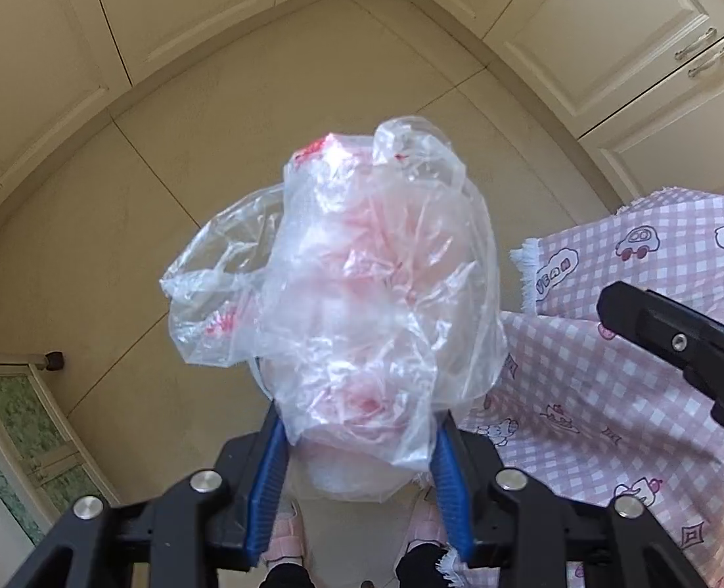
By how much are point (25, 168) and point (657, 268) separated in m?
1.11

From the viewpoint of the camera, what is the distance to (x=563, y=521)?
0.06 m

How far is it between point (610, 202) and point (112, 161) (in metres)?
1.37

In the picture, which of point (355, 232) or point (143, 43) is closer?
point (355, 232)

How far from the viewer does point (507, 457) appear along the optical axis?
45.4 centimetres

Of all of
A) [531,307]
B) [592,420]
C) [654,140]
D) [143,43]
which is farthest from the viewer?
[654,140]

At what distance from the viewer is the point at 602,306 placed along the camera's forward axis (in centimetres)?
12.9

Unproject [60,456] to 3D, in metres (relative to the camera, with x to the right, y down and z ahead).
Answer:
(-0.503, 0.269, 0.496)

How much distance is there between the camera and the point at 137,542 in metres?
0.06

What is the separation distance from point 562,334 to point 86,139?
1.02 metres

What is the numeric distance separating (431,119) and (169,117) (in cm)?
66.3

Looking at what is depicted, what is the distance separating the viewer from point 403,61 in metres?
1.00

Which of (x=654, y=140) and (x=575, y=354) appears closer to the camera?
(x=575, y=354)

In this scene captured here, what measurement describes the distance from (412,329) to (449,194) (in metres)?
0.04

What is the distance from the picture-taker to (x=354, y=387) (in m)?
0.09

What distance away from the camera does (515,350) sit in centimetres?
43.0

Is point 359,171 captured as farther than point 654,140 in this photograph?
No

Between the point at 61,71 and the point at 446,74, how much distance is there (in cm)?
97.9

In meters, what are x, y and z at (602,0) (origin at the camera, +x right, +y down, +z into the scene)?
(0.556, -0.679, 0.622)

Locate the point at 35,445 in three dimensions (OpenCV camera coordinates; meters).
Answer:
(-0.515, 0.236, 0.447)

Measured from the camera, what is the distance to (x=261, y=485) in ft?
0.25

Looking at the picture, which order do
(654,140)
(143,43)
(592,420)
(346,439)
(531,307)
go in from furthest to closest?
1. (654,140)
2. (143,43)
3. (531,307)
4. (592,420)
5. (346,439)

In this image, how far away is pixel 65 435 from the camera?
0.55 meters
